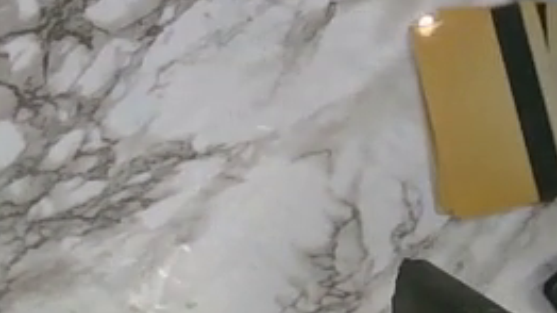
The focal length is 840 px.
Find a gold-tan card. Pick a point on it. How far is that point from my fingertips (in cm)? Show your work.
Where the fingertips would meet: at (167, 279), depth ≈ 14.9 cm
Gold-tan card: at (487, 62), depth ≈ 35.9 cm
Ahead = object depth - fingertip depth = 35.9 - 14.9 = 21.0 cm
Right of the fingertips ≈ 12.9 cm
Down from the fingertips ≈ -6.7 cm
Distance = √(ahead² + right² + down²) = √(21.0² + 12.9² + (-6.7)²) = 25.5 cm
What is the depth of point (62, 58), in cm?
39.4
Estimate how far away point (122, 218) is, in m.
0.39
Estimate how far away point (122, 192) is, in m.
0.39
